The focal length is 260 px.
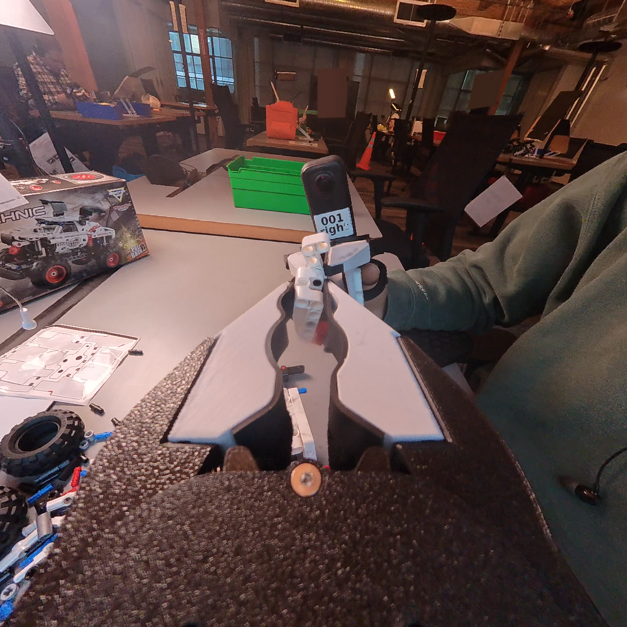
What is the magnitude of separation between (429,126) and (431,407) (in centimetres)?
494.4

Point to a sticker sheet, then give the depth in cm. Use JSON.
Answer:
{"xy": [61, 363], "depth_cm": 31.4}

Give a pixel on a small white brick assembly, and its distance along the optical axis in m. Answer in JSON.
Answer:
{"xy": [308, 305], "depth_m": 0.130}

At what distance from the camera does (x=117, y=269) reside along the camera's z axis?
493mm

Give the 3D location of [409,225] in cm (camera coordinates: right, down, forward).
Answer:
(54.2, -50.0, 148.8)

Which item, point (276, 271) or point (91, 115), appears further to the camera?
point (91, 115)

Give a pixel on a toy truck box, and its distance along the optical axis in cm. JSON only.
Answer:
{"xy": [61, 237], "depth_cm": 40.3}

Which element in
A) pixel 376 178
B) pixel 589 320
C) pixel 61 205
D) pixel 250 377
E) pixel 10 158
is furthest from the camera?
pixel 376 178

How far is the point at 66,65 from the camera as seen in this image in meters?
2.681

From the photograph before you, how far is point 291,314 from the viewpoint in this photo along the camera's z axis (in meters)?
0.132

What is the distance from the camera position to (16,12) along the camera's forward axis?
380 millimetres

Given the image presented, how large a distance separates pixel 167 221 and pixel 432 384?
0.718 metres

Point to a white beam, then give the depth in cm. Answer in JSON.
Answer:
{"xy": [300, 424], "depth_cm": 20.0}

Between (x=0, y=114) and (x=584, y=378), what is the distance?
0.882 m

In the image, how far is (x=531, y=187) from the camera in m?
3.237

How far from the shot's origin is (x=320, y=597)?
0.127 ft

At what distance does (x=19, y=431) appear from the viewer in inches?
9.14

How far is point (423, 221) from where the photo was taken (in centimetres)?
101.1

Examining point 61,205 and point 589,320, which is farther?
point 61,205

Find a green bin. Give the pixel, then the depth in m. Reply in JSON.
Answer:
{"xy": [268, 186], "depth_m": 0.695}

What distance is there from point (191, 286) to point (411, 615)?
0.505 m

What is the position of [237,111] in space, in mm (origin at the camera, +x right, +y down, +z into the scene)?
(-827, -2191, 2853)
